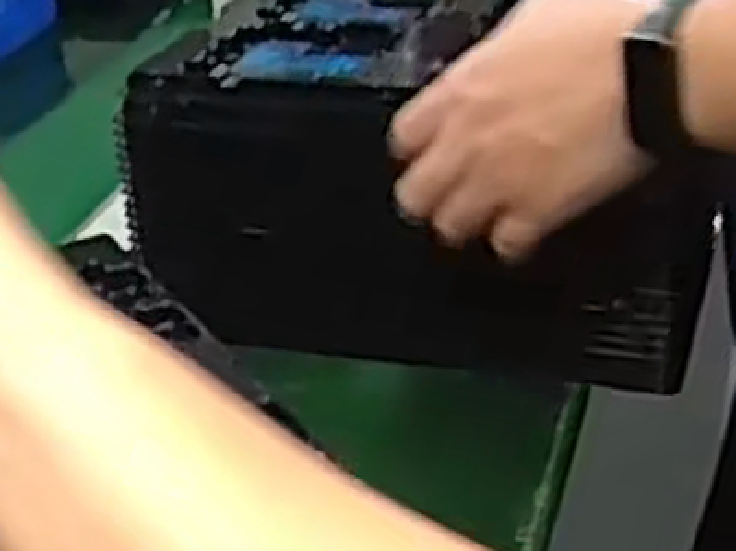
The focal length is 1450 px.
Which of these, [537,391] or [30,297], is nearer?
[30,297]

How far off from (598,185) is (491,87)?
6.0cm

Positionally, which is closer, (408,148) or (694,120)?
(694,120)

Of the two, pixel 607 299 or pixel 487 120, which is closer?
pixel 487 120

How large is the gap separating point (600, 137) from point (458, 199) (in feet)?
0.27

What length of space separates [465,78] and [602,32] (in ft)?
0.26

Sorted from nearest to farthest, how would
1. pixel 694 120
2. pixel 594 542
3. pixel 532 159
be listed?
1. pixel 694 120
2. pixel 532 159
3. pixel 594 542

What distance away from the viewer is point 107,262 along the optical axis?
0.65 meters

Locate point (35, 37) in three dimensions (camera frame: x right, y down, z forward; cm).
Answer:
(-31.4, -22.5, 136.4)

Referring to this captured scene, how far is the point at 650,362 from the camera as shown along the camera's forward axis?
0.74 meters

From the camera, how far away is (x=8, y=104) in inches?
50.02

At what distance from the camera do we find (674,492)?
1.03 meters

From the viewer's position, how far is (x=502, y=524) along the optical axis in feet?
2.08

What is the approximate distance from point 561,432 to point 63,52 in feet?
2.95

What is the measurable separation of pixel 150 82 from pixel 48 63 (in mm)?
641

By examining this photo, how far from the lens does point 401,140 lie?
654 mm

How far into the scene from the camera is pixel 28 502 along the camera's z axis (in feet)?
1.01

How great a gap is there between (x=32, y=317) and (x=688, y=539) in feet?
2.58

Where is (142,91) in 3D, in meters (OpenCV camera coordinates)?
(-0.119, -0.098, 0.764)

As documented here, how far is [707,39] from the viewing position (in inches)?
21.00

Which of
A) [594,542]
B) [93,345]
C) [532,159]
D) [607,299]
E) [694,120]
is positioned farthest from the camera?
[594,542]

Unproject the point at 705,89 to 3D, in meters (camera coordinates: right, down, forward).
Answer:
(0.124, -0.068, 0.539)

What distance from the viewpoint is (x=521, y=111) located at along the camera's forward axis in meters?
0.59
